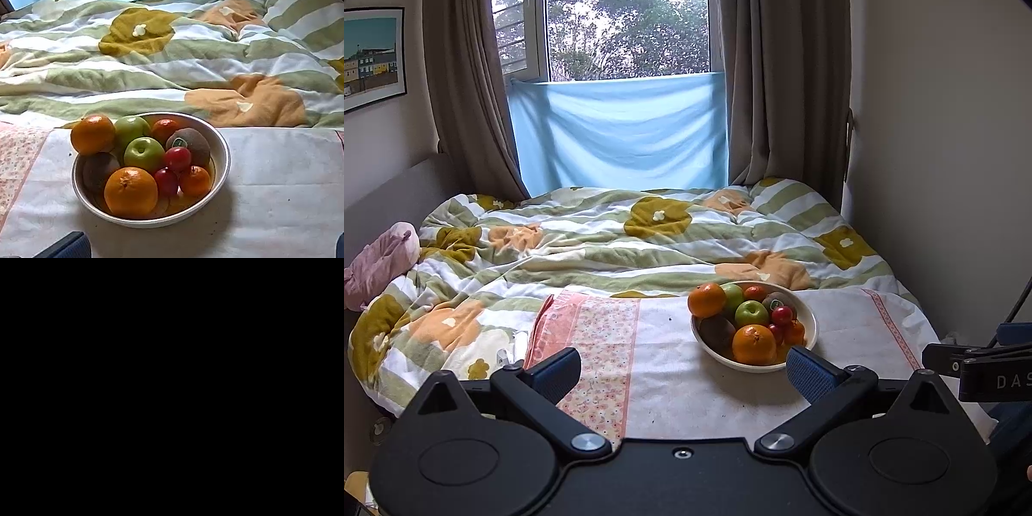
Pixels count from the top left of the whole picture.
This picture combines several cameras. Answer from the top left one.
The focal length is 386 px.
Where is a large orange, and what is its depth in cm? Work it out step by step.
Position in the image: (131, 192)
Edges: (103, 193), (158, 193)
Span in the image = 158 - 103 = 55 px
Actual span ≈ 6.1 cm
Depth = focal length · actual span / span in the image = 386 · 6.1 / 55 = 42.8 cm
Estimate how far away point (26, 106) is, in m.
0.979
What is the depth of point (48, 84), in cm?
100.9
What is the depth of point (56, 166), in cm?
52.4
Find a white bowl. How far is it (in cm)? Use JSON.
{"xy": [221, 158], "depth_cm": 48.8}
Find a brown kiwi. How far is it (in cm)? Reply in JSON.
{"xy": [189, 146], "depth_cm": 47.8}
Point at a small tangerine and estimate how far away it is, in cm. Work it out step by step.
Position in the image: (195, 181)
Edges: (180, 187), (210, 176)
Span in the image = √((210 - 180)² + (187 - 176)²) = 32 px
Actual span ≈ 3.7 cm
Depth = focal length · actual span / span in the image = 386 · 3.7 / 32 = 44.6 cm
